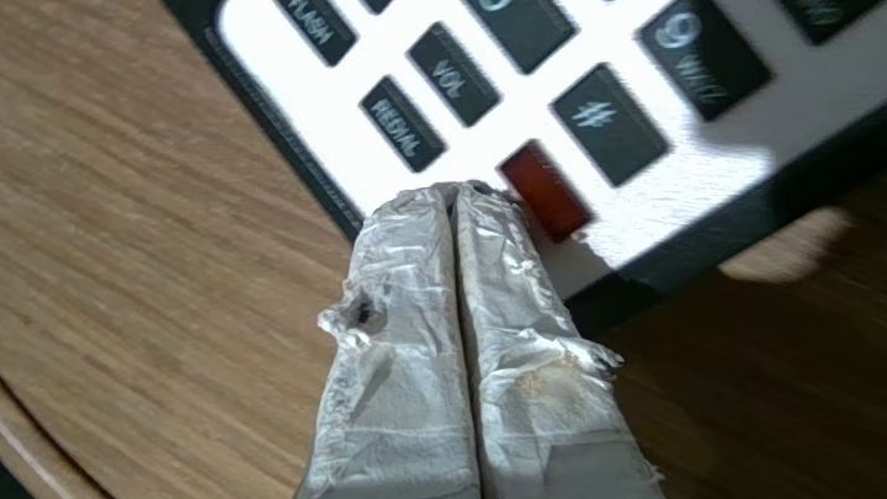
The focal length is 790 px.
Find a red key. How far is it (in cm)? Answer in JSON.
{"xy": [547, 192], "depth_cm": 12.2}
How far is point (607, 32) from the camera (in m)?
0.105
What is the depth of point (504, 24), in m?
0.112
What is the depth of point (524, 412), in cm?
9.1
